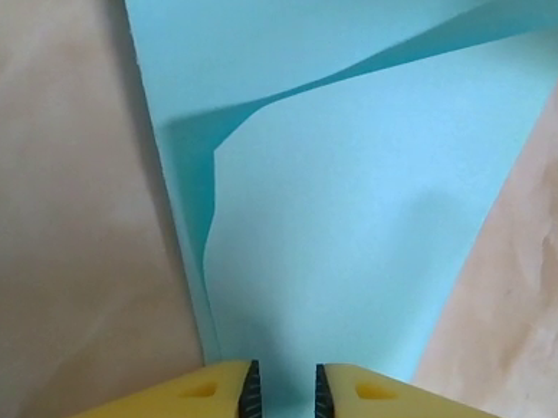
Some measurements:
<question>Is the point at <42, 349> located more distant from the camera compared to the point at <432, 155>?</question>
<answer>no</answer>
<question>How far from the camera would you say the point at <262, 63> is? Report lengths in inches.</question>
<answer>It's 3.5 inches away.</answer>
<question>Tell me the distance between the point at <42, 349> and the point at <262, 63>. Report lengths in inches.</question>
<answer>Around 2.1 inches, point to point.</answer>
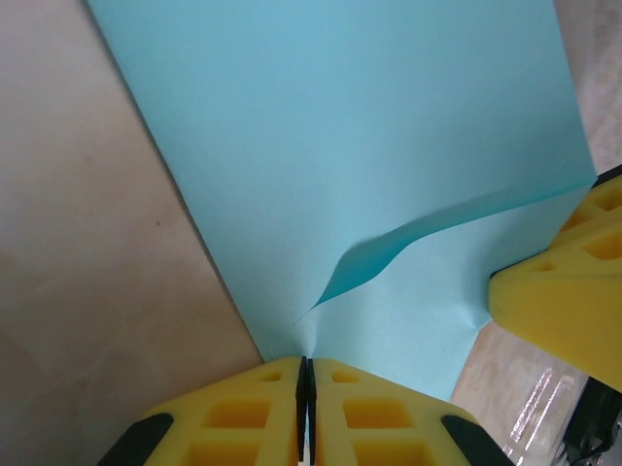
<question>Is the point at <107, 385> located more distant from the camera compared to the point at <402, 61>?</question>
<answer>no</answer>
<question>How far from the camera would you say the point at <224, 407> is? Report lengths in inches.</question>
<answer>It's 2.8 inches away.</answer>
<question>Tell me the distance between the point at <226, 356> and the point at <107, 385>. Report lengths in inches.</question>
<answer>Around 0.9 inches, point to point.</answer>
